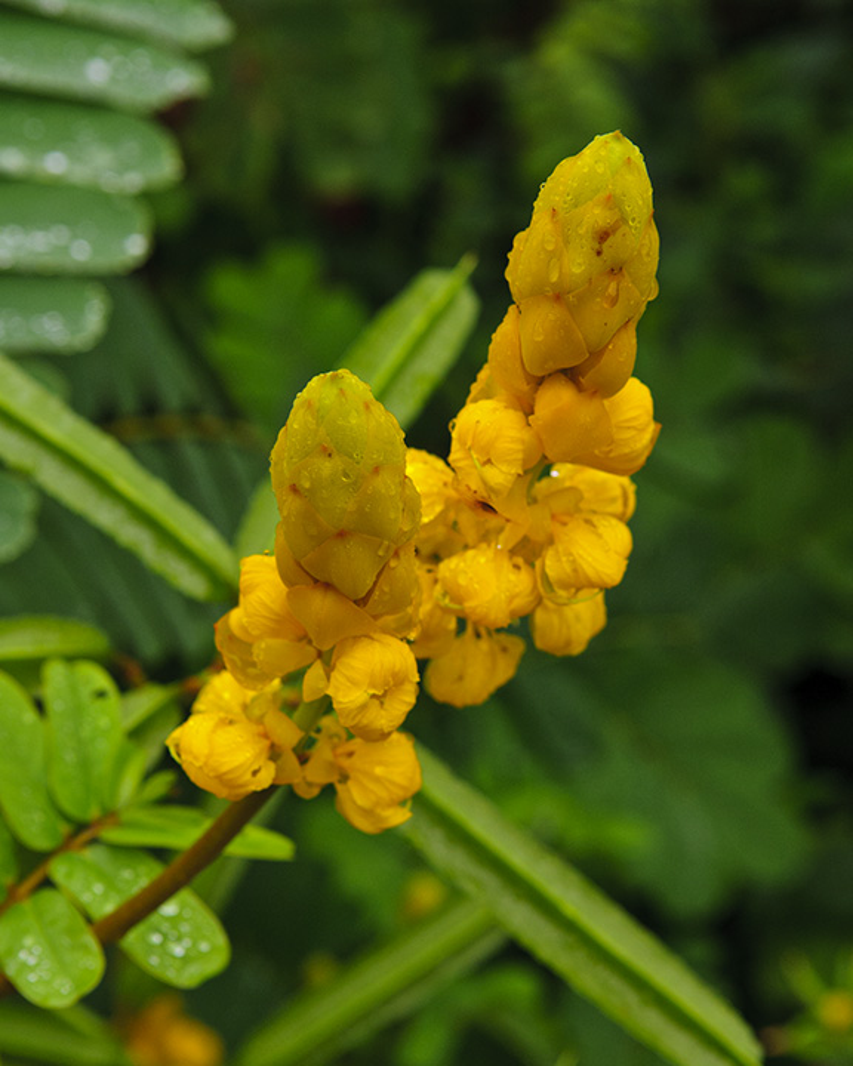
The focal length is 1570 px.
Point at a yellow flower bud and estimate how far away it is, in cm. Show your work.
Pixel: (342, 483)
Opposite edges: (333, 373), (351, 598)
Size in pixels = sqrt((351 - 333)^2 + (598 - 373)^2) = 226 px
Actual size: about 4.1 cm
Depth = focal length * actual size / size in pixels = 1570 * 4.1 / 226 = 28.5 cm
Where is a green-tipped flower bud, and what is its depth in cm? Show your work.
Pixel: (584, 256)
Opposite edges: (551, 372), (619, 135)
Size in pixels = sqrt((619 - 551)^2 + (372 - 135)^2) = 247 px
Actual size: about 4.7 cm
Depth = focal length * actual size / size in pixels = 1570 * 4.7 / 247 = 29.9 cm
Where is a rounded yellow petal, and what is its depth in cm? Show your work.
Pixel: (372, 684)
Opposite edges: (369, 739), (376, 634)
Size in pixels = sqrt((376 - 369)^2 + (739 - 634)^2) = 105 px
Actual size: about 2.0 cm
Depth = focal length * actual size / size in pixels = 1570 * 2.0 / 105 = 29.9 cm
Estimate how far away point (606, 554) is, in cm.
32.6
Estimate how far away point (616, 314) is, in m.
0.30
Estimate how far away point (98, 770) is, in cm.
41.4
